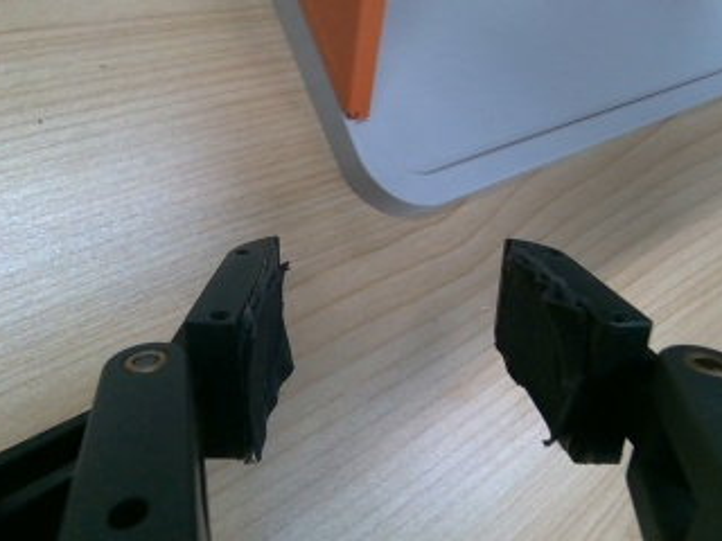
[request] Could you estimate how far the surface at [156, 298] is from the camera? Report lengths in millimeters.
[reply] 118mm.
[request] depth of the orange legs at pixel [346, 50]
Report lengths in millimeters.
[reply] 120mm.
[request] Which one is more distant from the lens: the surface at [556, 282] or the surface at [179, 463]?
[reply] The surface at [556, 282].
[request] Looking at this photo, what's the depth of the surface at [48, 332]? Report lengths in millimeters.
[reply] 107mm.
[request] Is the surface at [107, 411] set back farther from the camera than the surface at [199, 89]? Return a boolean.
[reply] False
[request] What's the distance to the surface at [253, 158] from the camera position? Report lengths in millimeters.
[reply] 133mm.
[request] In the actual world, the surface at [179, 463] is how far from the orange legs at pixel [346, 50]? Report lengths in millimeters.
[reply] 102mm.
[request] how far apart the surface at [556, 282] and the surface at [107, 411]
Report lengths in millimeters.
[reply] 73mm.
